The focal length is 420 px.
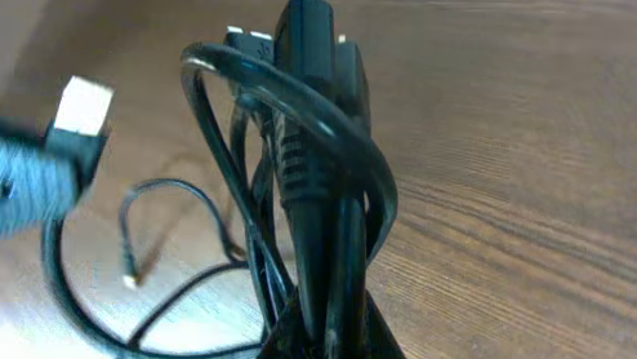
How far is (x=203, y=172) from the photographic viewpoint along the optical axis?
0.394 m

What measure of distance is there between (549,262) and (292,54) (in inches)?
7.80

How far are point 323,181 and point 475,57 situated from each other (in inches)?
9.39

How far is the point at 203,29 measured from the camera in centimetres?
46.3

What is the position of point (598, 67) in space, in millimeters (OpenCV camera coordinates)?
(165, -66, 233)

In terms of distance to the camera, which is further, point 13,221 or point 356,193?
point 13,221

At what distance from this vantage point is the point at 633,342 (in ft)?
0.637

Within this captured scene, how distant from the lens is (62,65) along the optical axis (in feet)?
2.073

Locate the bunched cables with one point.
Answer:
(315, 176)

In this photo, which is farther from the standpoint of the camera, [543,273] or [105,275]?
[105,275]

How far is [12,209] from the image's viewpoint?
0.120 m

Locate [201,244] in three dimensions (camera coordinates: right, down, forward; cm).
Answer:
(-10.0, 5.6, 37.0)

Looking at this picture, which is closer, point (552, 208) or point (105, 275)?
point (552, 208)

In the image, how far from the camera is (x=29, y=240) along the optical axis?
0.532 metres

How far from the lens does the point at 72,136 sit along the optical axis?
123mm

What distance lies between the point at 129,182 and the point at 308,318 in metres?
0.425

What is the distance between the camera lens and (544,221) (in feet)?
0.750

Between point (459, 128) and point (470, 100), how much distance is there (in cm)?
2.1
